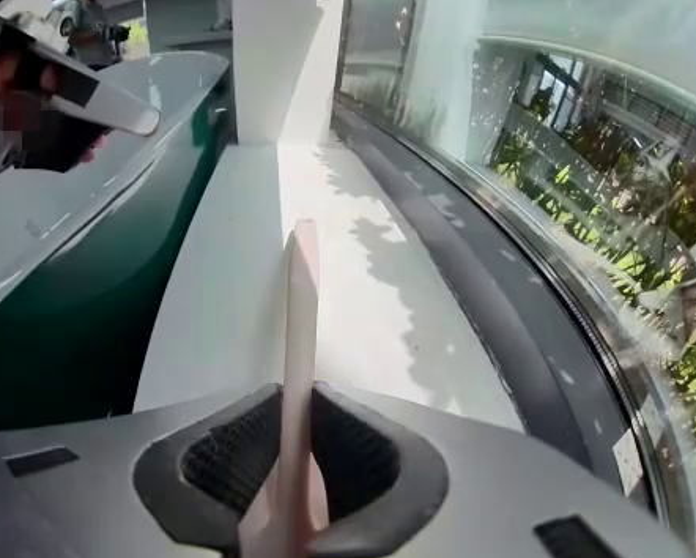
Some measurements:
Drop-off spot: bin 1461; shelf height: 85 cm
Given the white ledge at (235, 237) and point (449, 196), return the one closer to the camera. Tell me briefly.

The nearer one is the white ledge at (235, 237).

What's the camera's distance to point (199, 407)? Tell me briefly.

Roughly 70 mm from the viewpoint.

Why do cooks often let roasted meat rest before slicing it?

Resting helps the meat hold on to its juices when it is cut.

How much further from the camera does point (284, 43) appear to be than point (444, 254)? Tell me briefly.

65 mm more distance.

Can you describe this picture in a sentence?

A pale gripper finger sticks out over a sunlit white ledge, with a window and greenery on the right and a white and green curved surface on the left.

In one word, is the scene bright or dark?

Bright

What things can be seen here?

A pale gripper finger, a white ledge, a white pillar, a window with plants showing in it, and a glossy white and green object.

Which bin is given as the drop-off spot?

Bin 1461

